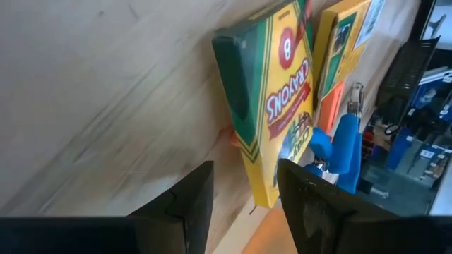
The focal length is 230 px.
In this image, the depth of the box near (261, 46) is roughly 9.1 centimeters.
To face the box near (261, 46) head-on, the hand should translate 0.4 centimeters to the right and 5.5 centimeters up.
